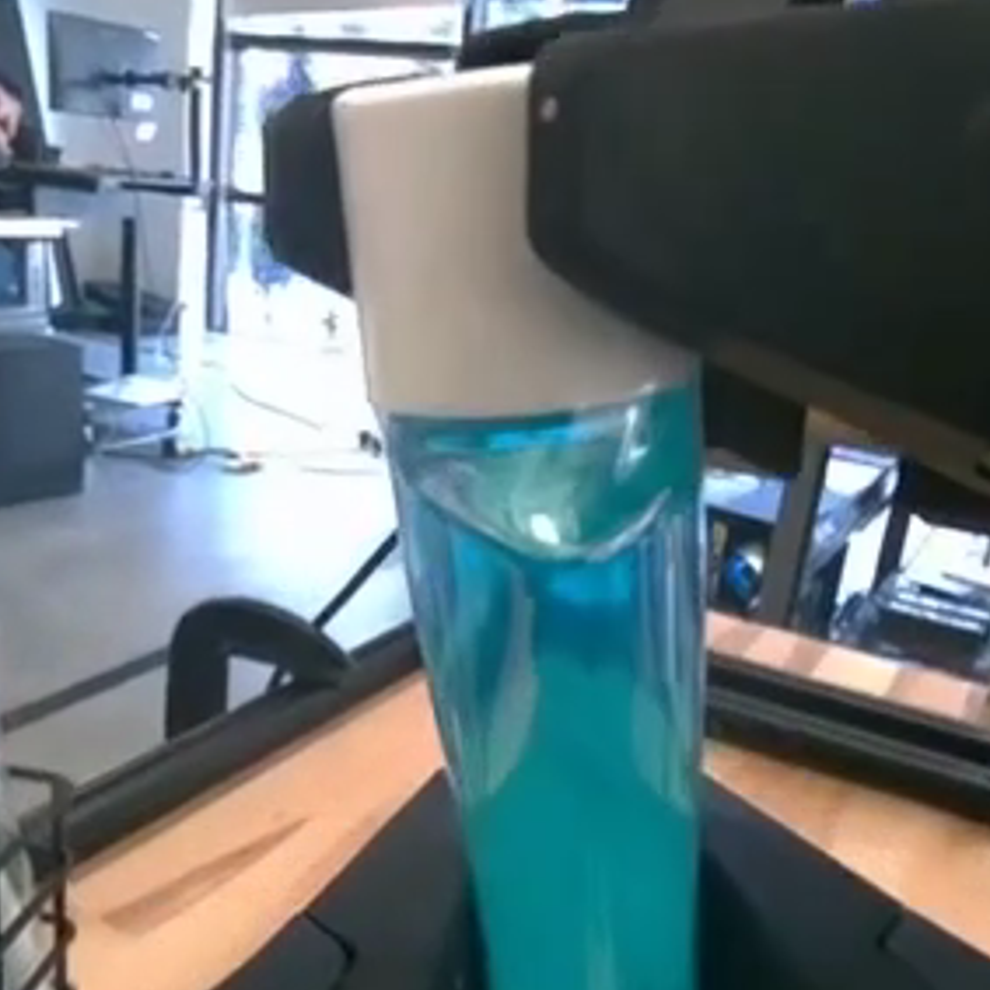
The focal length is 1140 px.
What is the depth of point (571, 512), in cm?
6.9
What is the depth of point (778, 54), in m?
0.063
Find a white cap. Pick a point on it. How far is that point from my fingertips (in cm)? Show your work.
Where the fingertips would meet: at (574, 793), depth ≈ 11.0 cm
White cap: at (456, 215), depth ≈ 6.4 cm
Forward = object depth − fingertip depth = 6.4 − 11.0 = -4.6 cm
Right of the fingertips ≈ -1.1 cm
Down from the fingertips ≈ -4.0 cm
Distance = √(forward² + right² + down²) = √((-4.6)² + (-1.1)² + (-4.0)²) = 6.2 cm
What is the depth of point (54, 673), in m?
2.352
